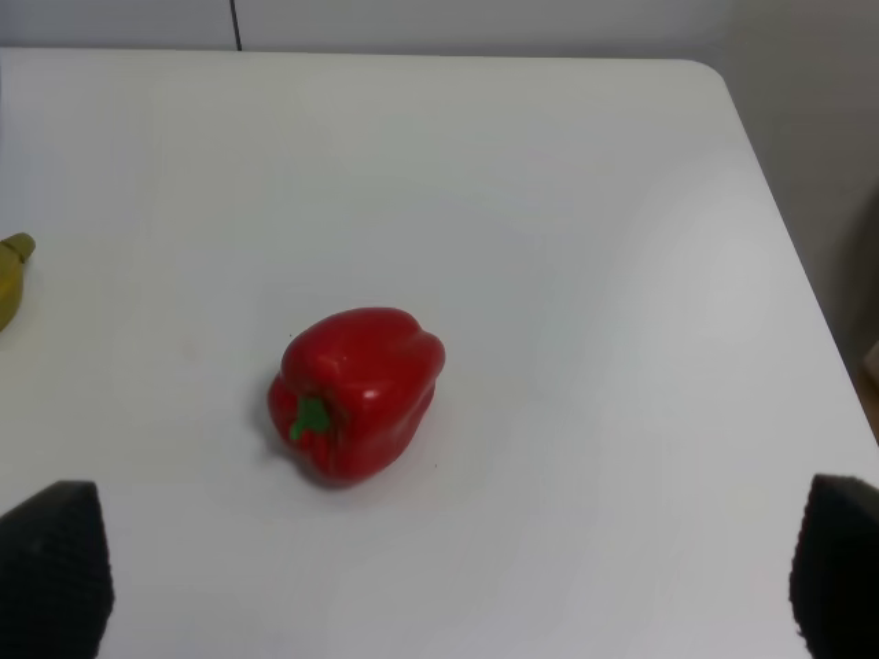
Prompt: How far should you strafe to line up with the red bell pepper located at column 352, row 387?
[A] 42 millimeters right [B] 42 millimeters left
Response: B

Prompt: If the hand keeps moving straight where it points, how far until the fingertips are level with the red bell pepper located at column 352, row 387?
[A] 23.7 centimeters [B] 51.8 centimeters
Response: A

